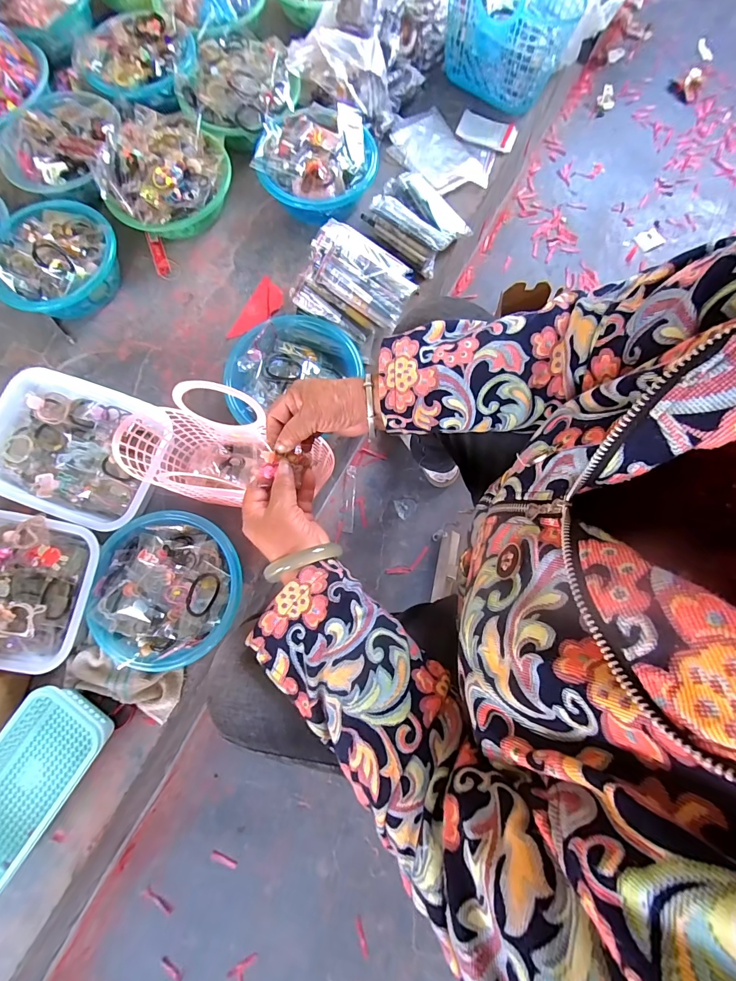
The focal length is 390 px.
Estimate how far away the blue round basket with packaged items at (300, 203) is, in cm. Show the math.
Edges: (252, 165), (378, 165)
True size ≈ 24.6 cm
Apparent size = 378 - 252 = 126 px
Distance from the camera = focal length × true size / apparent size = 390 × 24.6 / 126 = 76.1 cm
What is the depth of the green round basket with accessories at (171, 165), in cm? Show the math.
Edges: (93, 172), (231, 172)
True size ≈ 26.5 cm
Apparent size = 231 - 93 = 138 px
Distance from the camera = focal length × true size / apparent size = 390 × 26.5 / 138 = 74.9 cm
